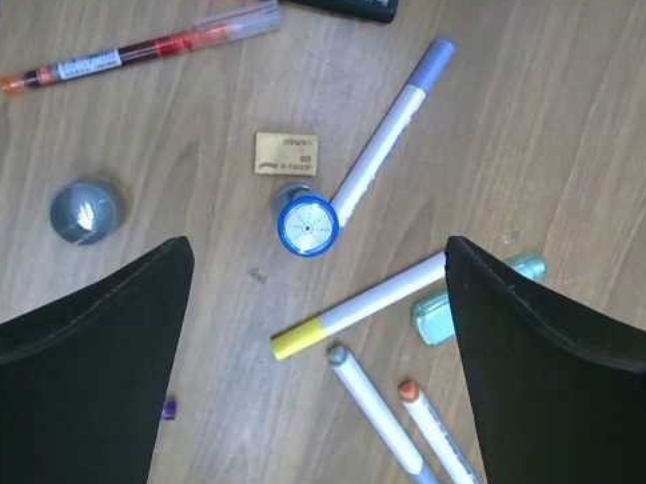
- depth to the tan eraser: 0.276 meters
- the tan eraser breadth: 0.021 meters
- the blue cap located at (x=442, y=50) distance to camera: 0.286 meters
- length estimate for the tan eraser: 0.032 meters
